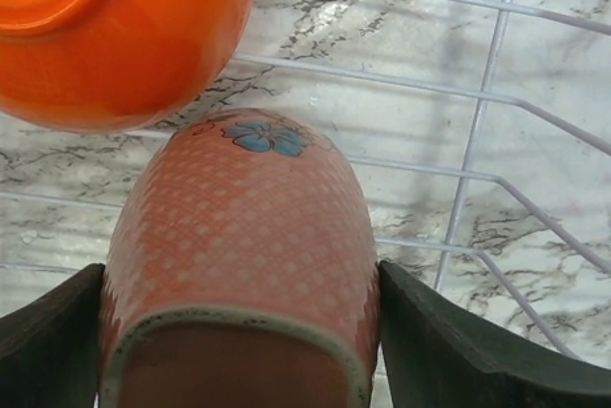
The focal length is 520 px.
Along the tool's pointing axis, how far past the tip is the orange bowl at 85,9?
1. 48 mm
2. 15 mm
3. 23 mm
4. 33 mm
4
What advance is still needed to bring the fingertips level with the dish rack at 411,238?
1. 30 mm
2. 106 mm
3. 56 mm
3
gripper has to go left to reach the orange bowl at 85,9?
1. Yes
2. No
1
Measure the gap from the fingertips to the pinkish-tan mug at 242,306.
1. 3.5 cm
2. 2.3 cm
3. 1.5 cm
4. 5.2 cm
4
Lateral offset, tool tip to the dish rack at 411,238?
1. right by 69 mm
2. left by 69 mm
1
